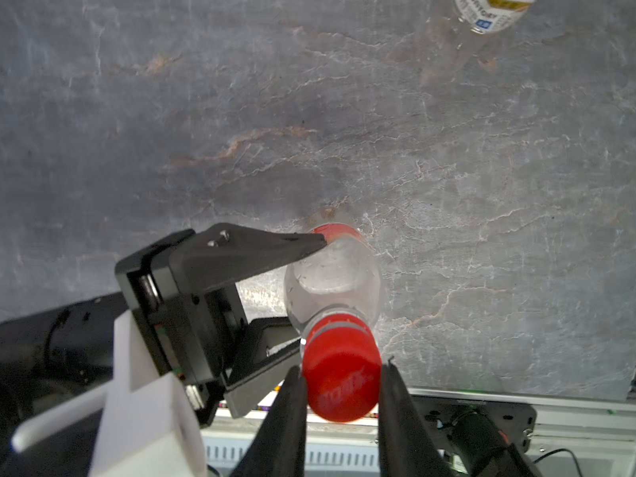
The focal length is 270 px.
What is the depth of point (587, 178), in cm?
35.2
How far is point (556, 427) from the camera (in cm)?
40.4
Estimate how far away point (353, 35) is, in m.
0.306
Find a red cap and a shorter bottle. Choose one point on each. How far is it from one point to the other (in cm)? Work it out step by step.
Red cap: at (342, 356), depth: about 8.7 cm
Shorter bottle: at (334, 325), depth: about 9.8 cm
Difference across the image: about 0.6 cm
Depth difference = 9.8 - 8.7 = 1.1 cm
Distance = sqrt(difference across the image^2 + depth difference^2) = sqrt(0.6^2 + 1.1^2) = 1.3 cm
